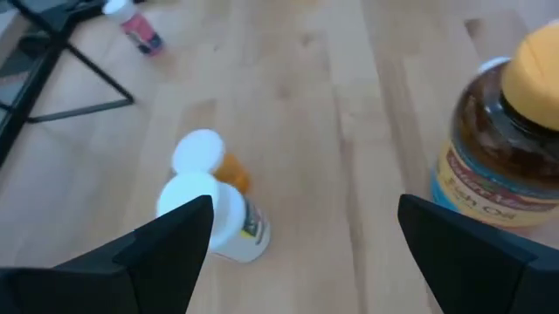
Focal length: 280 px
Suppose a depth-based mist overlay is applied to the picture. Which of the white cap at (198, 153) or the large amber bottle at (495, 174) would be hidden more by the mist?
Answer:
The white cap
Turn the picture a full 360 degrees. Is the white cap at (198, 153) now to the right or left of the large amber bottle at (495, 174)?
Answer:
Left
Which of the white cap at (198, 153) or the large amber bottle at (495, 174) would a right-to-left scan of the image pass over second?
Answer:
The white cap
